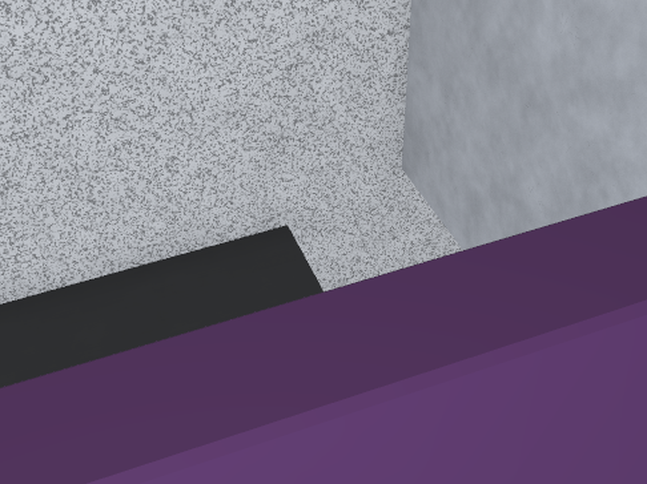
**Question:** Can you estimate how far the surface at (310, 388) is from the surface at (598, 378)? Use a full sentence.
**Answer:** The direct distance between the surface at (598, 378) and the surface at (310, 388) works out to 6.4 cm.

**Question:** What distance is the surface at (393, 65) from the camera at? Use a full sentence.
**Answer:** The camera is separated from the surface at (393, 65) by 121.9 cm.

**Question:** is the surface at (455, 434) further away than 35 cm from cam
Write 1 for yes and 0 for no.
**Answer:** 0

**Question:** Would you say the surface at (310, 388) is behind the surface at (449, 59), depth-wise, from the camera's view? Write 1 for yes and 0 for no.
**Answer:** 0

